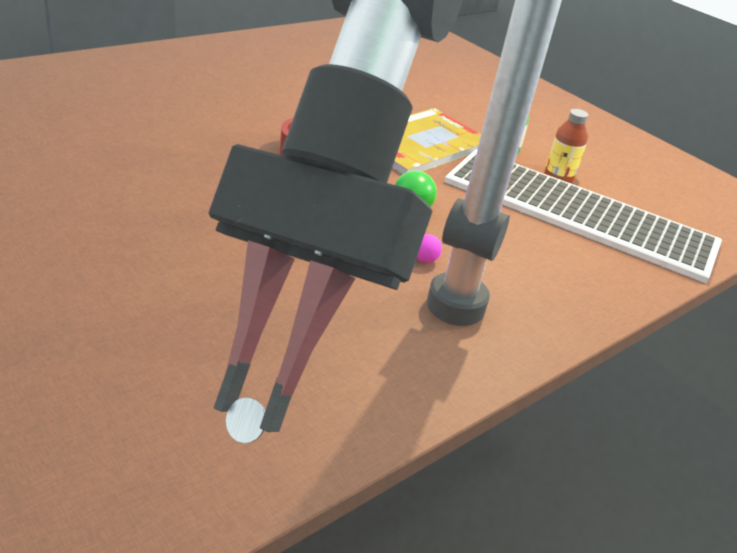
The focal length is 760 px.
Question: How far is the ball at (430, 249) from where the picture was taken?
[A] 28 inches
[B] 41 inches
[C] 61 inches
Answer: [B] 41 inches

Question: How far is the keyboard from where the picture was taken?
[A] 200 inches
[B] 97 inches
[C] 23 inches
[D] 47 inches
Answer: [D] 47 inches

Question: How far is the bottle at (568, 147) from where the picture was taken?
[A] 93 inches
[B] 50 inches
Answer: [B] 50 inches

Question: How far is the coin from where the picture was taken?
[A] 32 inches
[B] 17 inches
Answer: [B] 17 inches

